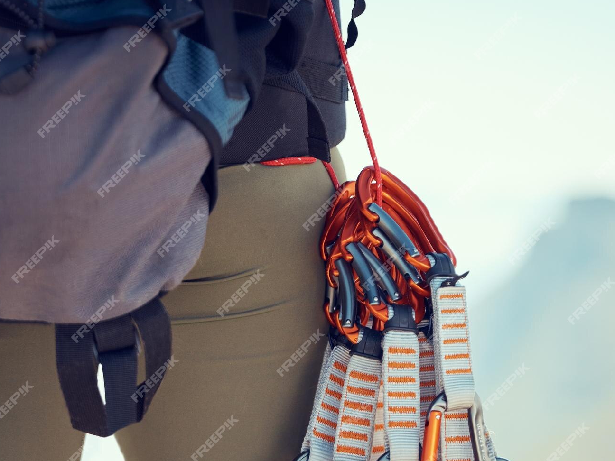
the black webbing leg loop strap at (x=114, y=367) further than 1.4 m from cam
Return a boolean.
False
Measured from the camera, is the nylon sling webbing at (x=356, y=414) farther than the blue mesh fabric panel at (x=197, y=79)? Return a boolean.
True
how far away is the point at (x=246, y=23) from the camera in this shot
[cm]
64 cm
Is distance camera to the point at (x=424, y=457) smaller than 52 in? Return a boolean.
True
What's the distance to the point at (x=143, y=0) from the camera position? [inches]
23 in
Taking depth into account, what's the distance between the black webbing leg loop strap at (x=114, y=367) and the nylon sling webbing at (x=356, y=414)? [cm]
19 cm
